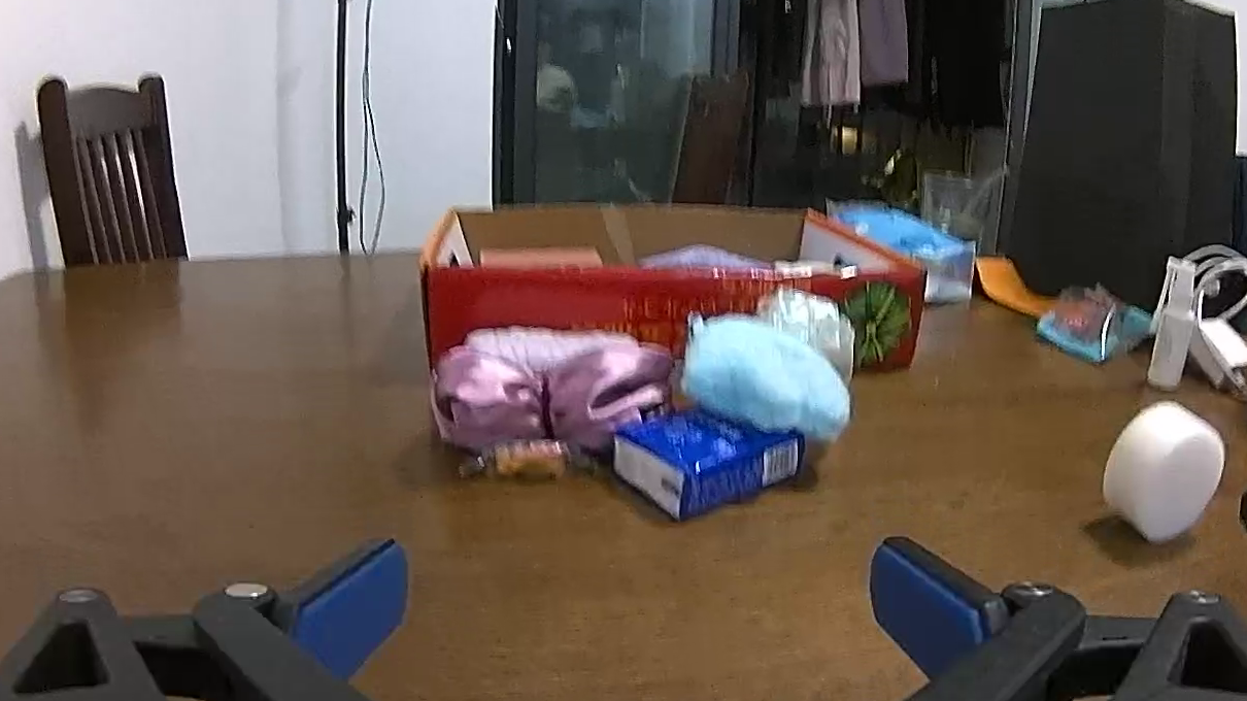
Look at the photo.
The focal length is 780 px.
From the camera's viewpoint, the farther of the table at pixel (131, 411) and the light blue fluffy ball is the table.
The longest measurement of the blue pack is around 8.7 centimeters.
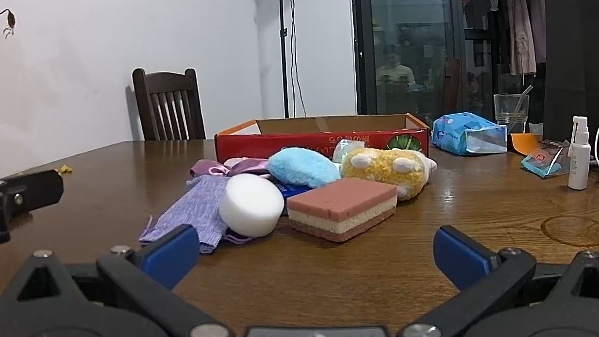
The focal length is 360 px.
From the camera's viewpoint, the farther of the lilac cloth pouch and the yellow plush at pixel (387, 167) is the yellow plush.
